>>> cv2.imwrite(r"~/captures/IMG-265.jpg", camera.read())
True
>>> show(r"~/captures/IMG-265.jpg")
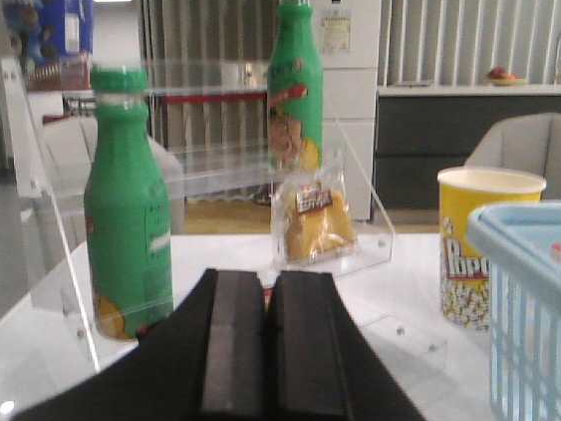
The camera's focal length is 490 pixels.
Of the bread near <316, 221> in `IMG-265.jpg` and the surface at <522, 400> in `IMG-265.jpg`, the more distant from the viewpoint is the bread near <316, 221> in `IMG-265.jpg`.
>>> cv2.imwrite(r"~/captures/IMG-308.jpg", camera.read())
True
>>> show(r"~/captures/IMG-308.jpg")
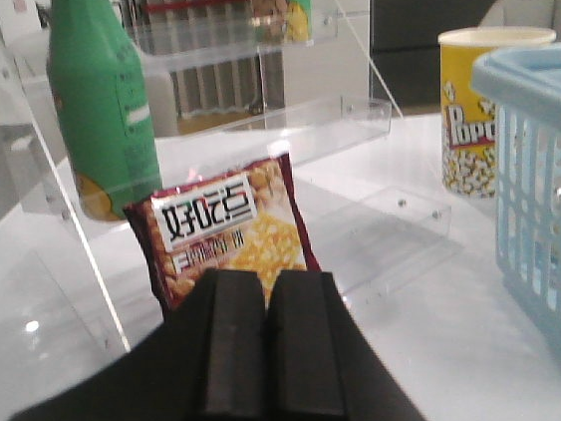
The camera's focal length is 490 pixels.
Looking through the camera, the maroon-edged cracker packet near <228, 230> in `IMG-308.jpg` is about 36.8 centimetres away.
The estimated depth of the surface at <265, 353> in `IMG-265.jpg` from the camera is 8.9 centimetres.
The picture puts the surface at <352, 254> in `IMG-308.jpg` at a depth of 50.0 centimetres.
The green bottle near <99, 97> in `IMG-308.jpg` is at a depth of 33.2 centimetres.
